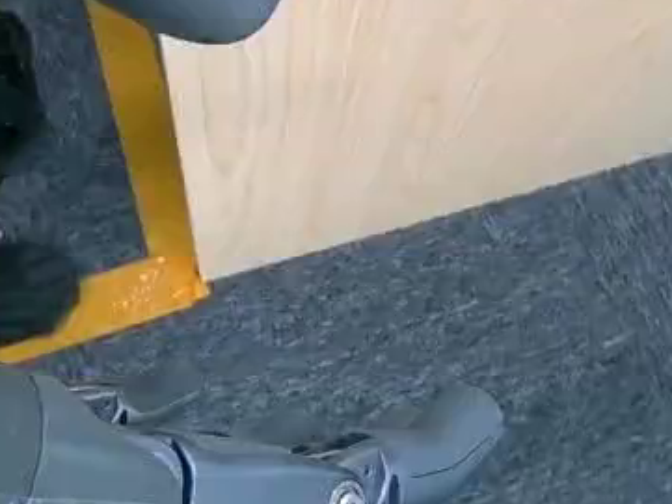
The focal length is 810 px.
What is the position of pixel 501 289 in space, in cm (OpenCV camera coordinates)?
(15.5, 3.4, 77.2)

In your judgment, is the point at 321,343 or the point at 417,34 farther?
the point at 321,343

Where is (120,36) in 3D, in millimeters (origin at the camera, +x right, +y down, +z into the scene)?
(-236, -236, 855)

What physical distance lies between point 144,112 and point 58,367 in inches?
10.92

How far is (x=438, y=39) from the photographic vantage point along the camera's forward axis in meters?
0.461

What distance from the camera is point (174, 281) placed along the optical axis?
2.556 ft

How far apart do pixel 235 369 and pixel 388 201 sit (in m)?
0.206

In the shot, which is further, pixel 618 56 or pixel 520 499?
pixel 520 499

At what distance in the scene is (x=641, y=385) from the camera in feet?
2.459

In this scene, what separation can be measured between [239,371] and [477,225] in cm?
26.7

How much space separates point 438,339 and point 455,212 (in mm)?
126

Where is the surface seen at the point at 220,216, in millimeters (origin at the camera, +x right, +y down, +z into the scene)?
(-89, -28, 617)

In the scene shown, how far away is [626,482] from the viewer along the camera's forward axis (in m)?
0.721

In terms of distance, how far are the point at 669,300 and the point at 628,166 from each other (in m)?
0.140

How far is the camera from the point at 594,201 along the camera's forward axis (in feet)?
2.645

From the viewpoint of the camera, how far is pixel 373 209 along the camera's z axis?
711mm

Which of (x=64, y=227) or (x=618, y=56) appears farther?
(x=64, y=227)

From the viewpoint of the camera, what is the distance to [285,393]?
732 millimetres

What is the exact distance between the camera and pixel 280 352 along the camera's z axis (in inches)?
29.24

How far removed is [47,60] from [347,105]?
475 millimetres

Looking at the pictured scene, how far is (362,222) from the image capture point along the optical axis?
0.731 meters
